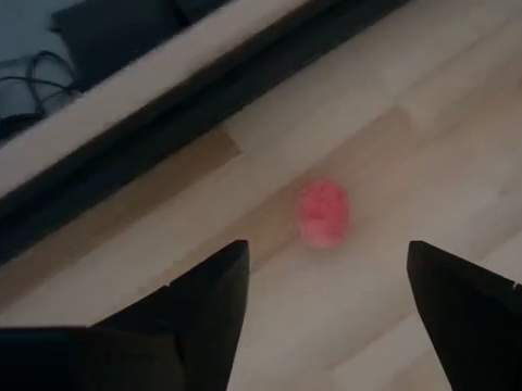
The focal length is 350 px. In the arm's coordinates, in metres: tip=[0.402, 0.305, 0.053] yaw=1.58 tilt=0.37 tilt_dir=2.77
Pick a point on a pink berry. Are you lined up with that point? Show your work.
Pink berry: pixel (323, 212)
Going straight down, the gripper lands at: (306, 241)
Offset right in the picture ≈ 0.007 m
Offset up in the picture ≈ 0.013 m
Picture right, in the arm's axes = (cos(yaw), sin(yaw)) = (cos(1.58), sin(1.58)) = (-0.009, 1.000)
Picture up, in the arm's axes = (-sin(yaw), cos(yaw)) = (-1.000, -0.009)
Move = offset right * picture right + offset up * picture up = 0.007 * (-0.009, 1.000) + 0.013 * (-1.000, -0.009) = (-0.013, 0.007) m
Target = tip + move = (0.402, 0.305) + (-0.013, 0.007) = (0.389, 0.312) m
Length of the move = sqrt((-0.013)^2 + 0.007^2) = 0.015 m
Lined up (within 0.02 m)? 0.015 < 0.02, so yes
